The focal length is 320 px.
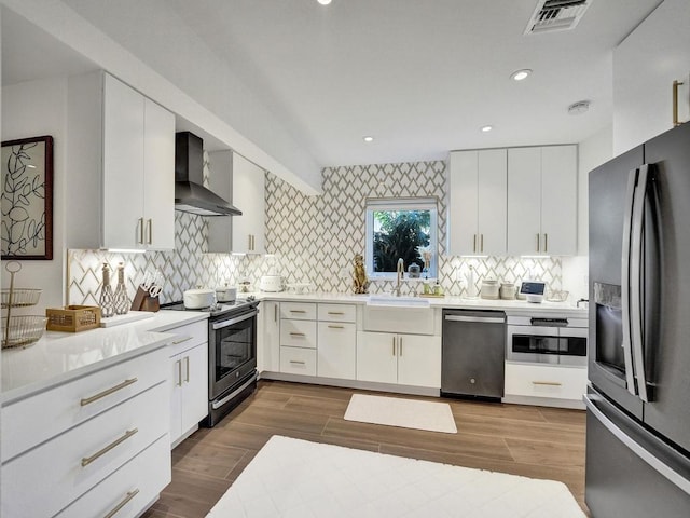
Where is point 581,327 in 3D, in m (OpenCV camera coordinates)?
(2.13, 0.62, 2.86)

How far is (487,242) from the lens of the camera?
342 centimetres

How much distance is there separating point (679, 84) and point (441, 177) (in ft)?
8.53

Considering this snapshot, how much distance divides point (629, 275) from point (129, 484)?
2297mm

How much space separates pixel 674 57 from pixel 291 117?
2.36 meters

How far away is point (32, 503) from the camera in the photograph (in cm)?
108

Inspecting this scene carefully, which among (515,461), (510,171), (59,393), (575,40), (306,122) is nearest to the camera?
(59,393)

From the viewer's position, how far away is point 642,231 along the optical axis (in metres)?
1.14

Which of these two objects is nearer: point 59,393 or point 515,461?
point 59,393

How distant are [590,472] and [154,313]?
111 inches

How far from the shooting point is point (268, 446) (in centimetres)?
225

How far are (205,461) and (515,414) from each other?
99.7 inches

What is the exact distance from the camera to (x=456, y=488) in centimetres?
185

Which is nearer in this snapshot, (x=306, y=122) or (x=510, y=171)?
(x=306, y=122)

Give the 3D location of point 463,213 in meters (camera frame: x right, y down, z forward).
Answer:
(1.29, -0.50, 3.47)

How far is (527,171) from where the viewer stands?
3332 millimetres

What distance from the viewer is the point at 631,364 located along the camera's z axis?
118cm

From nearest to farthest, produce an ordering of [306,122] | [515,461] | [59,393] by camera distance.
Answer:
[59,393]
[515,461]
[306,122]

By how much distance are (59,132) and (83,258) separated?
763 millimetres

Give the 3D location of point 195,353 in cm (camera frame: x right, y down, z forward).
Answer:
(-110, 70, 234)

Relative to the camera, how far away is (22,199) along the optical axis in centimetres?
187

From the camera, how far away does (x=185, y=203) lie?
2.48 m

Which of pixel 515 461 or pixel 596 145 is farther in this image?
pixel 596 145
